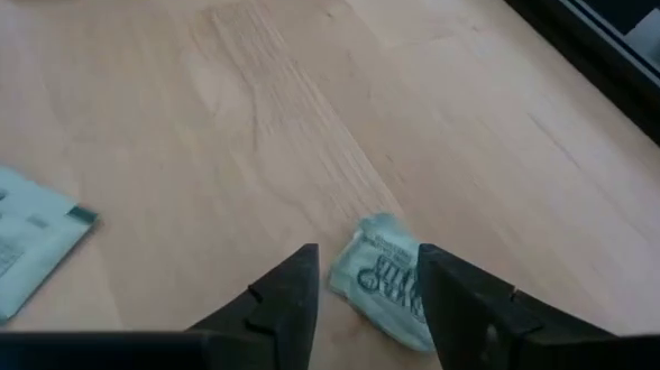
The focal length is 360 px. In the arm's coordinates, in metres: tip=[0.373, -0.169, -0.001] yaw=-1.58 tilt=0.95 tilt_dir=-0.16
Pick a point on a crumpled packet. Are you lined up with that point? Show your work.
Crumpled packet: pixel (386, 286)
Where the gripper would land if it went straight down: (360, 266)
Gap right in the picture ≈ 0.008 m
Gap up in the picture ≈ -0.006 m
Picture right, in the arm's axes = (cos(yaw), sin(yaw)) = (cos(-1.58), sin(-1.58)) = (-0.009, -1.000)
Picture up, in the arm's axes = (-sin(yaw), cos(yaw)) = (1.000, -0.009)
Move = gap right · picture right + gap up · picture up = 0.008 · (-0.009, -1.000) + (-0.006) · (1.000, -0.009) = (-0.006, -0.008) m
Target = tip + move = (0.373, -0.169) + (-0.006, -0.008) = (0.367, -0.177) m
Length of the move = √((-0.006)² + (-0.008)²) = 0.010 m
Lined up (within 0.02 m)? 0.010 < 0.02, so yes
